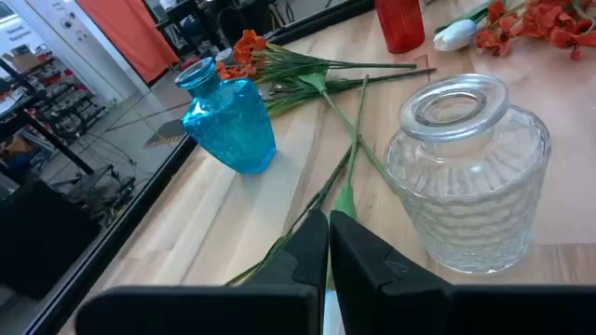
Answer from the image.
> In terms of distance from the camera, does the point at (147, 26) exceed the point at (250, 117)?
yes
> How far off is the point at (21, 170) from whoever took this picture?
277.0 centimetres
> What distance is the point at (476, 113) from the camera at?
11.8 centimetres
> I'd like to know the distance between the point at (21, 170) and the point at (234, 66).
336.8 centimetres
